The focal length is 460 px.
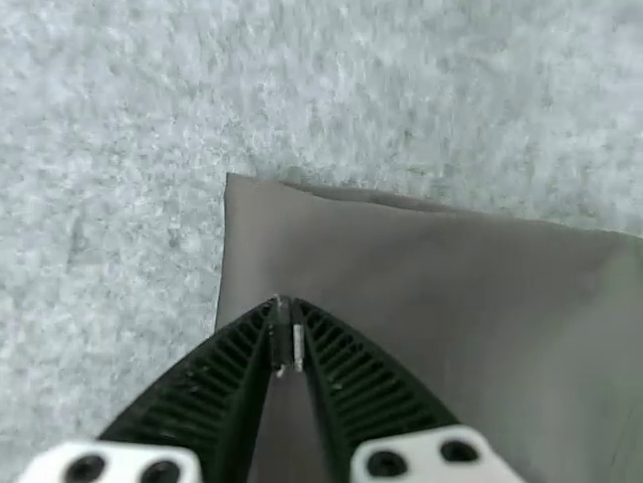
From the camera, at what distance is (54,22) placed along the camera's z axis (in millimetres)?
132

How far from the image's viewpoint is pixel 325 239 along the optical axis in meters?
0.149

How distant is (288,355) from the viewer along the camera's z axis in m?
0.122

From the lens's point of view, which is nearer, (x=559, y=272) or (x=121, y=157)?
(x=121, y=157)

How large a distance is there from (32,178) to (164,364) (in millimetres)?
70

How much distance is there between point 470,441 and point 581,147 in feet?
0.461

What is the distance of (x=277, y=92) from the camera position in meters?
0.149

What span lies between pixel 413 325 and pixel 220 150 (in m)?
0.088

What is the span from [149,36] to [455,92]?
103 mm

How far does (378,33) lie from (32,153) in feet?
0.376

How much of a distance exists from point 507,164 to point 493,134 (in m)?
0.012

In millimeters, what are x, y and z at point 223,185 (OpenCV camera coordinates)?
(-28, -17, 148)

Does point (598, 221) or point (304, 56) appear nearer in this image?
point (304, 56)

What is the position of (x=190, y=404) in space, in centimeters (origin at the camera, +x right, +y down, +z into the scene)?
(-2.3, 3.2, 8.9)

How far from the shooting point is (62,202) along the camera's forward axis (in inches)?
5.42

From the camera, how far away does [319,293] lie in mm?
151

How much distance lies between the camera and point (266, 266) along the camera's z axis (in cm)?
14.6

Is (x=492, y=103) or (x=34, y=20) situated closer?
(x=34, y=20)

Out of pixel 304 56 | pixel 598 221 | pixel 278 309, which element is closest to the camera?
pixel 278 309

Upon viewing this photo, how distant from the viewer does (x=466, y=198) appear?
0.167 m

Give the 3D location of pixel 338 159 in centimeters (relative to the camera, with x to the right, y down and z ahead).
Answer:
(1.0, -2.6, 15.6)

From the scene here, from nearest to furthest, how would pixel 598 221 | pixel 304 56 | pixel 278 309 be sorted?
pixel 278 309
pixel 304 56
pixel 598 221

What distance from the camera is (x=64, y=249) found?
0.139m
